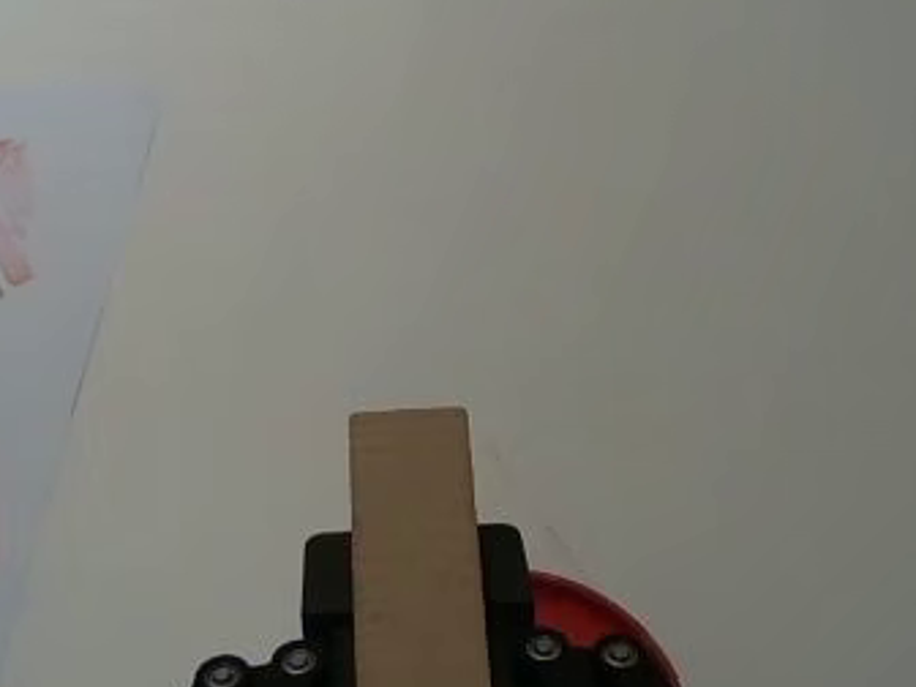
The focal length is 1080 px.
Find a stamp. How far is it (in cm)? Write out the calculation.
Pixel: (415, 562)
Endpoints: (353, 586), (481, 579)
Apparent size = sqrt((481 - 353)^2 + (586 - 579)^2) = 128 px
Actual size: about 1.8 cm
Distance from the camera = focal length * actual size / apparent size = 1080 * 1.8 / 128 = 15.2 cm
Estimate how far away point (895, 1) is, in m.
0.31
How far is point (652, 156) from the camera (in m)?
0.28
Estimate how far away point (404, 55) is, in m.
0.31
